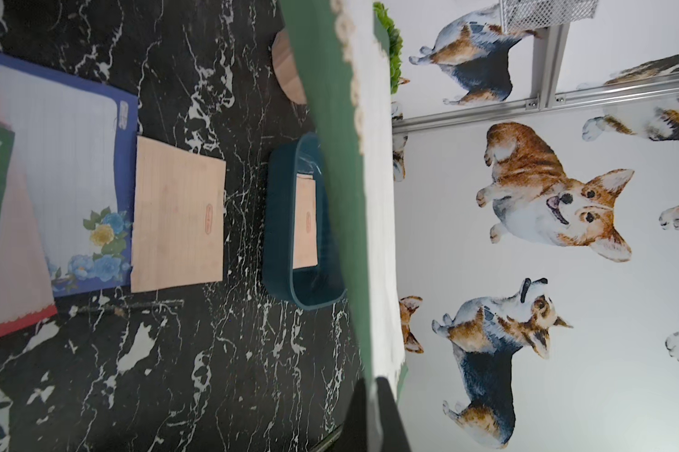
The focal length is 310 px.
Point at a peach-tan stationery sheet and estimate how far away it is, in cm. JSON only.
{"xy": [180, 179], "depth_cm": 32.7}
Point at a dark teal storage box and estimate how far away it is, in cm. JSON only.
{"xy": [311, 286], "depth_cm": 53.2}
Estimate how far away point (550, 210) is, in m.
0.774
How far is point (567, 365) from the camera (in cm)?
70.8
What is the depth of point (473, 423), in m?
0.770
